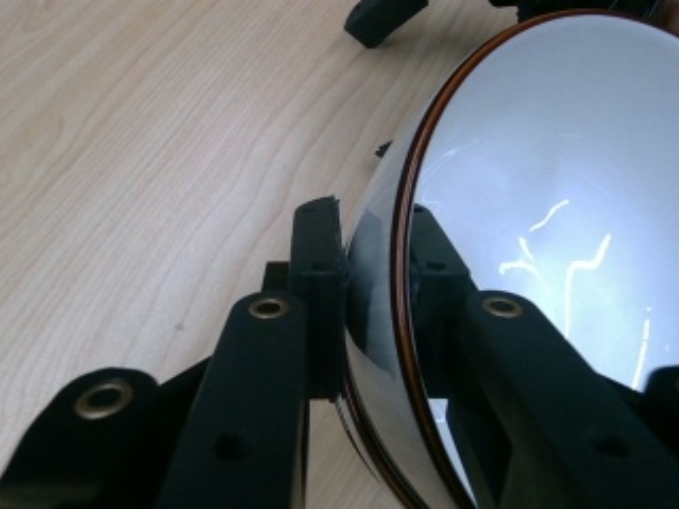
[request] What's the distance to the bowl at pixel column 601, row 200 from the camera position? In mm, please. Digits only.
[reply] 169
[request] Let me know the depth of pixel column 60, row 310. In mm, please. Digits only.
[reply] 204
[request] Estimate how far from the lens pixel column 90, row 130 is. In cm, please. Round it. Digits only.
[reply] 23
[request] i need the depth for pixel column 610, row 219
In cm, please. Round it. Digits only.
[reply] 17
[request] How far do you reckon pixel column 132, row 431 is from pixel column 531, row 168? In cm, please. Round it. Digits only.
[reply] 15
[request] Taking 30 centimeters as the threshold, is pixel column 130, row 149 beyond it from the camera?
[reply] Nope.
